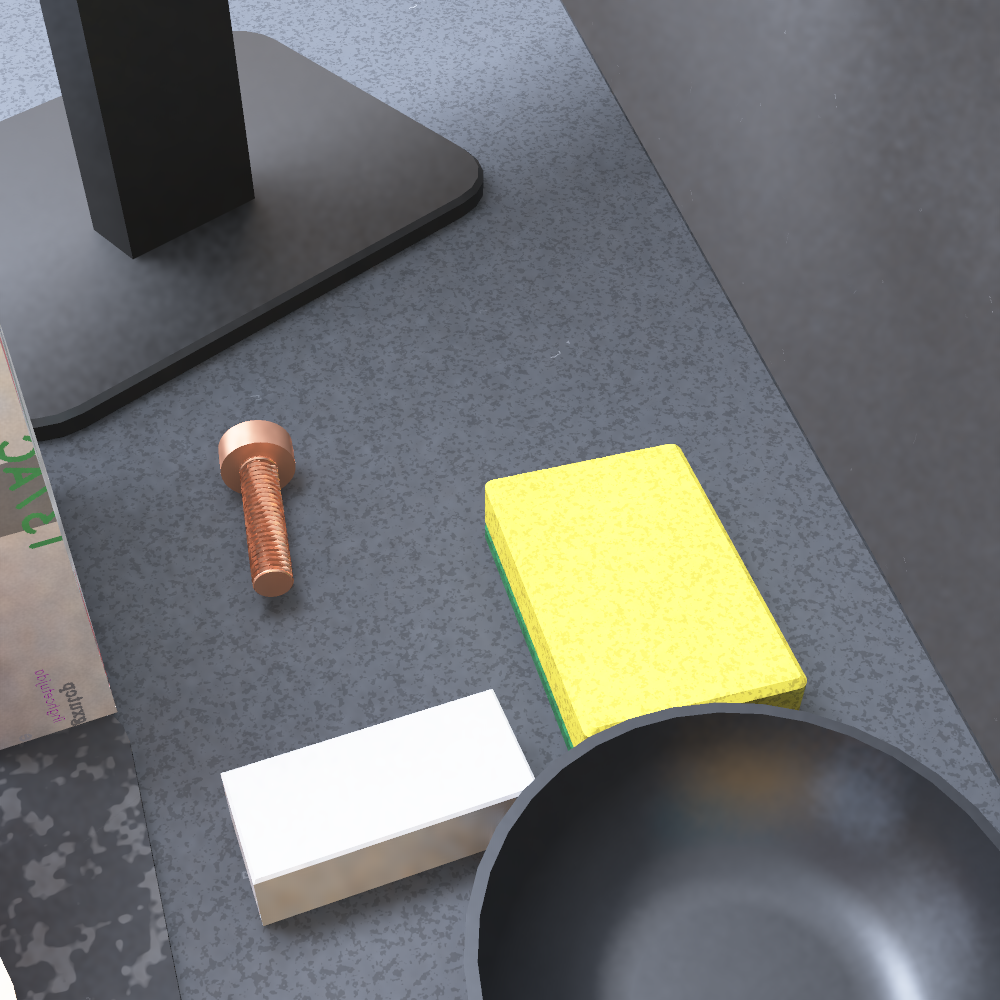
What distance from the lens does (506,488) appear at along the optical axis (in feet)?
1.35

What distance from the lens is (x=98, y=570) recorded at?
1.378 ft

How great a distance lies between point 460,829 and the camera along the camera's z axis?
345 mm

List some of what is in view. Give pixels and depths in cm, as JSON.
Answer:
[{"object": "bolt", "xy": [260, 484], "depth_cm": 42.2}, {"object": "box", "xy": [374, 804], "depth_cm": 34.1}]

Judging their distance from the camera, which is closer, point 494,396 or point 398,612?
point 398,612

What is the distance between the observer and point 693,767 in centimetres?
35.0

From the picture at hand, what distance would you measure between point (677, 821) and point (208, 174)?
0.30 meters

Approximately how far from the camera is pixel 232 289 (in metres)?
0.50

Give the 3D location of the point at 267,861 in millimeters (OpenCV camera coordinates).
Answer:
(-54, 84, 330)

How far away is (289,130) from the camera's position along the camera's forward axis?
56.8 centimetres

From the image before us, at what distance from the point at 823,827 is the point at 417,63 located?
406 millimetres

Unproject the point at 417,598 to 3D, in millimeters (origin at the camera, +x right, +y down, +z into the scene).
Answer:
(-24, 29, 414)

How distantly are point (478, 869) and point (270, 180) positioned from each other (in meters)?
0.32

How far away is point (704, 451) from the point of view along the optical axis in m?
0.46

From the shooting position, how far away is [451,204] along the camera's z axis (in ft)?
1.76

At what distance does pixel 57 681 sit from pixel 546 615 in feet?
0.42

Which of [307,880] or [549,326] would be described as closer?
[307,880]

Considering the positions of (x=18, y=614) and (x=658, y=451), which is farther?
(x=658, y=451)
